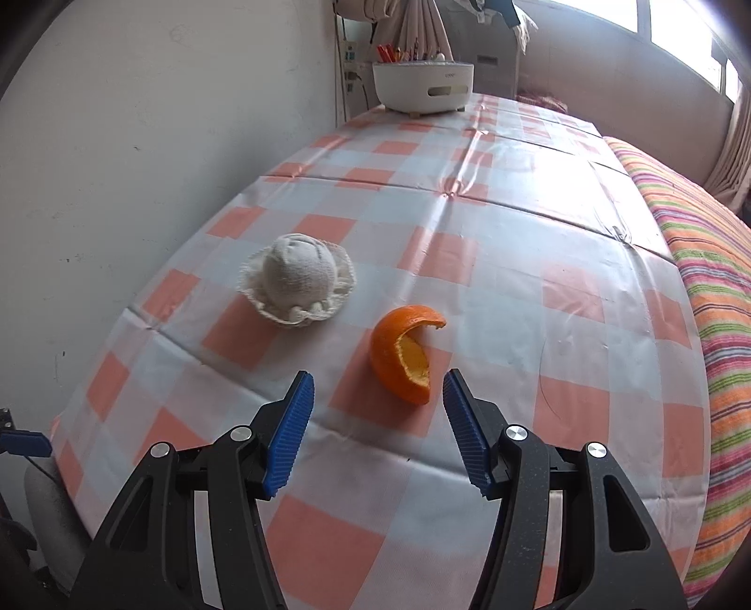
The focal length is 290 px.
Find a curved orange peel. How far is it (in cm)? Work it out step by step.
Position in the image: (403, 357)
Edges: (394, 395), (413, 305)
Size in the image = sqrt((413 - 394)^2 + (395 - 305)^2) = 92 px
True size: about 4.8 cm
Distance = focal length * true size / size in the image = 290 * 4.8 / 92 = 15.1 cm
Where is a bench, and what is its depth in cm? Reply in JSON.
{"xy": [540, 225], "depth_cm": 23.8}
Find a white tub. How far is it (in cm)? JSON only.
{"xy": [422, 85], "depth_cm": 41.6}
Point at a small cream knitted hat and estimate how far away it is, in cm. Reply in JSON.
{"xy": [297, 277], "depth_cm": 16.8}
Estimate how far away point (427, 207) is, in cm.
26.4
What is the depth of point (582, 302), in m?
0.18
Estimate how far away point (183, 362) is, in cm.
17.6
